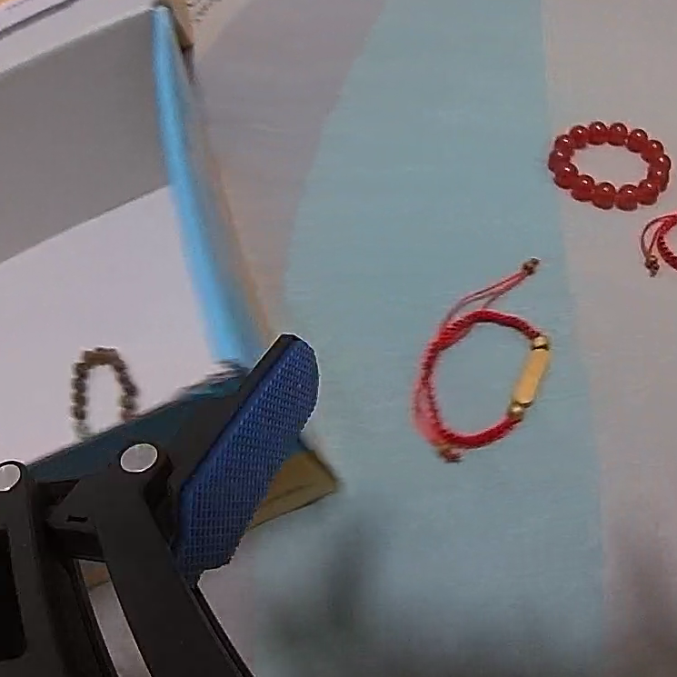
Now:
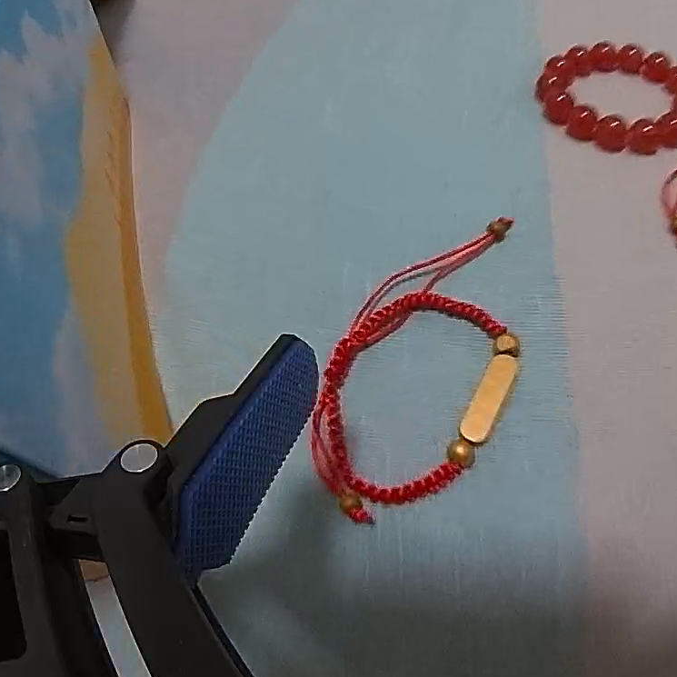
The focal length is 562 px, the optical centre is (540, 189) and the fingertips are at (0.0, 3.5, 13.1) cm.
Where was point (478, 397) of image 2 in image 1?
[524, 376]
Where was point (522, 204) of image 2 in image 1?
[544, 246]
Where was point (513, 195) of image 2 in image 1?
[538, 240]
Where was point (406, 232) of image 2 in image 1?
[463, 265]
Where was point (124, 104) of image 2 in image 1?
[216, 163]
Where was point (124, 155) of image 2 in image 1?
[230, 210]
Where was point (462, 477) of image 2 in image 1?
[517, 428]
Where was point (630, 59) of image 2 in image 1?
[616, 134]
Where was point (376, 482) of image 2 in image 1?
[461, 432]
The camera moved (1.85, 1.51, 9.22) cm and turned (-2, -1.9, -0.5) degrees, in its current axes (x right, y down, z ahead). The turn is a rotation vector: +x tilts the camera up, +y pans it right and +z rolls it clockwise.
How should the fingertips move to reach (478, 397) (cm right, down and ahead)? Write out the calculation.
In image 1: (524, 376)
Lens distortion: small
With the camera's turn undone = (524, 376) rotated by (2, 1.9, 0.5) degrees = (541, 354)
Parallax in x = 541 - 478 = 63 px
Pixels from centre = 541 - 540 = 1 px
Depth = (focal length * move right - pixels from centre * move ahead) / parallax = (562 * 1.85 - 1 * 9.22) / 63 = (1039.7 - 9.22) / 63 = 1030.48 / 63 = 16.4 cm
Right of the camera ~ -1.9 cm
Down from the camera ~ 6.4 cm
From the fingertips = (right, down, depth) - fingertips = (-1.9, 6.4, 16.4) - (0.0, 3.5, 13.1) = (-1.9, 2.9, 3.3) cm
Between the fingers? no
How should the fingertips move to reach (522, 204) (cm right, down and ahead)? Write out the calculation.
In image 1: (544, 246)
Lens distortion: small
With the camera's turn undone = (544, 246) rotated by (2, 1.9, 0.5) degrees = (562, 226)
Parallax in x = 562 - 522 = 40 px
Pixels from centre = 562 - 540 = 22 px
Depth = (focal length * move right - pixels from centre * move ahead) / parallax = (562 * 1.85 - 22 * 9.22) / 40 = (1039.7 - 202.84) / 40 = 836.86 / 40 = 20.9 cm
Right of the camera = (x - centre x) * depth / focal length = (522 - 540) * 20.9 / 562 = -0.7 cm
Down from the camera = (y - centre y) * depth / focal length = (204 - 189) * 20.9 / 562 = 0.6 cm
From the fingertips = (right, down, depth) - fingertips = (-0.7, 0.6, 20.9) - (0.0, 3.5, 13.1) = (-0.7, -2.9, 7.8) cm
Between the fingers? no
